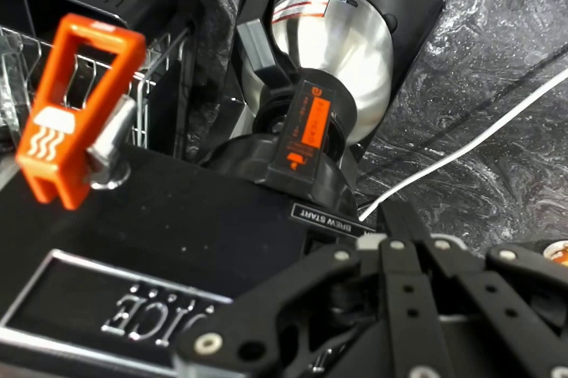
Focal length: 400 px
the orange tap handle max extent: 6.7 cm
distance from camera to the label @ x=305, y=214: 19.8 cm
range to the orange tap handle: 12.8 cm
